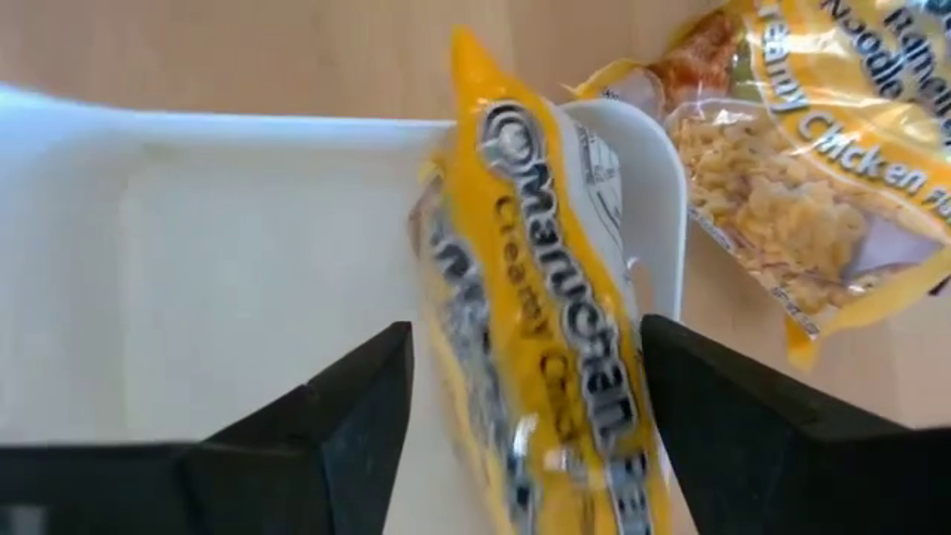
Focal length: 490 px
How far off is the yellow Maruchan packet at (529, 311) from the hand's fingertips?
~2.0 cm
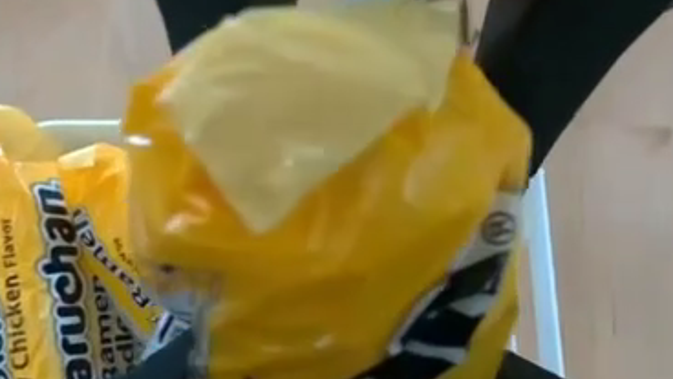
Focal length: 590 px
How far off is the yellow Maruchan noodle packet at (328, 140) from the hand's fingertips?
~5.9 cm
